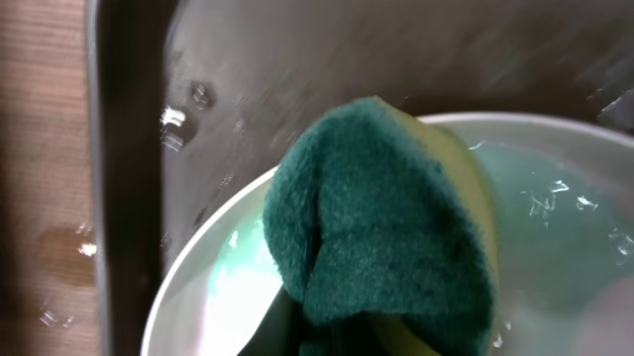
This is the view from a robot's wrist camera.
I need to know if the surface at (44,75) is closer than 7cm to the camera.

No.

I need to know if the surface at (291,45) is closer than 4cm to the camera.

No.

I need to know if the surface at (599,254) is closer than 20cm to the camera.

Yes.

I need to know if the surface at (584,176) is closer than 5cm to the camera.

No.

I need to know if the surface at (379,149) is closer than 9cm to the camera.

Yes.

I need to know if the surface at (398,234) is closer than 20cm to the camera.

Yes.

